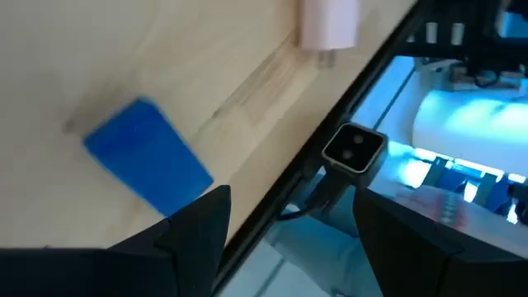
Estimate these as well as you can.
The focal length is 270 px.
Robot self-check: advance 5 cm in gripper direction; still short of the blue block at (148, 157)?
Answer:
No.
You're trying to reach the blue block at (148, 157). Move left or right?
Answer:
Left.
